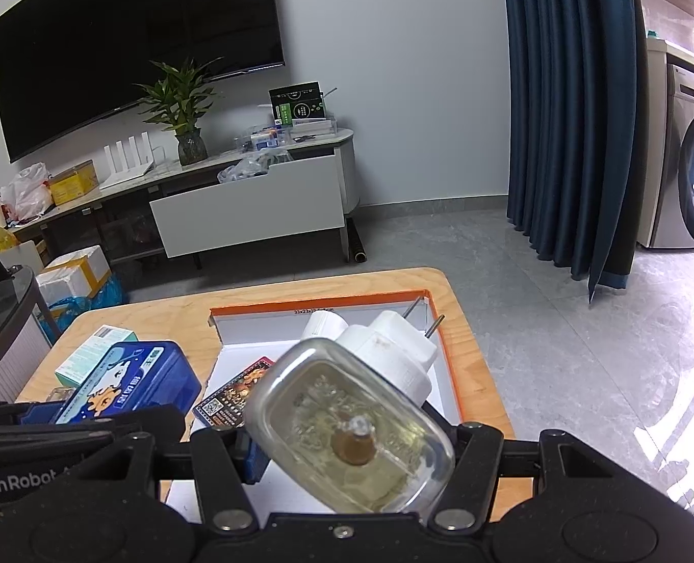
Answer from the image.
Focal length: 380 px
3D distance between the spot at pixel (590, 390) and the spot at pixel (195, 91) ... 157 cm
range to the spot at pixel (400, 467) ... 9 cm
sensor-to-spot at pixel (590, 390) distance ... 72 cm
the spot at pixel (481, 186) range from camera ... 160 cm
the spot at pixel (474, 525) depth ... 5 cm
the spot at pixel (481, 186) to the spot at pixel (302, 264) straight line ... 87 cm
